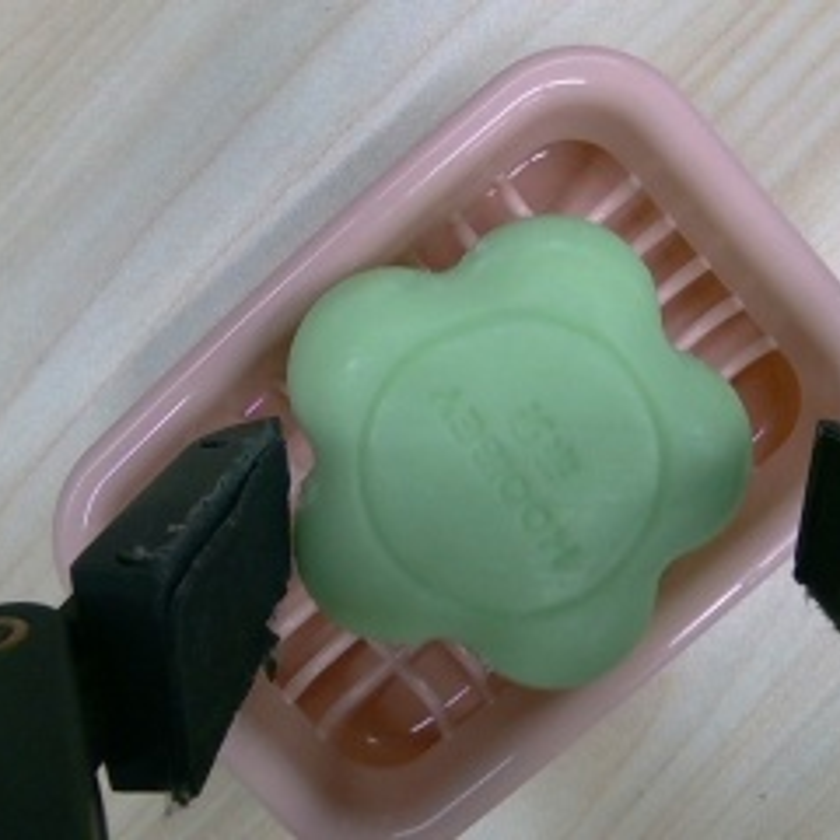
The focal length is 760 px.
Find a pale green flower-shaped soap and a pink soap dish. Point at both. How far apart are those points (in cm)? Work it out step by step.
Pale green flower-shaped soap: pixel (533, 442), depth ≈ 9.6 cm
Pink soap dish: pixel (390, 740), depth ≈ 13.7 cm
Gap across the image ≈ 5.9 cm
Depth gap = 13.7 − 9.6 = 4.1 cm
Straight-line distance = √(gap across the image² + depth gap²) = √(5.9² + 4.1²) = 7.2 cm
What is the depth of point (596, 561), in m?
0.10
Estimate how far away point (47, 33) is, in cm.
14.1
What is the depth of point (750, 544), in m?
0.12
